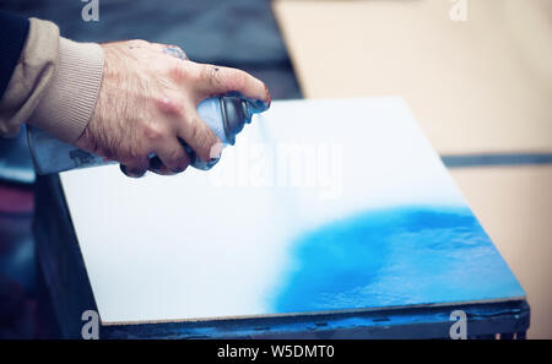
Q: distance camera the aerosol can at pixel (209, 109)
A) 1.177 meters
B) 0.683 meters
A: B
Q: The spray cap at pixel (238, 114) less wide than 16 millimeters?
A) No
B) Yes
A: A
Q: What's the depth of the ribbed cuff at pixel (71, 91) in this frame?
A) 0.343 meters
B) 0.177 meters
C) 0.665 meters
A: C
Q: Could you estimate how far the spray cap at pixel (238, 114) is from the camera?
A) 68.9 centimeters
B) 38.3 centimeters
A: A
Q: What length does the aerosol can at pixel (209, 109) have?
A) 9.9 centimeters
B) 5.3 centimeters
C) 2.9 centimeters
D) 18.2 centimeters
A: D
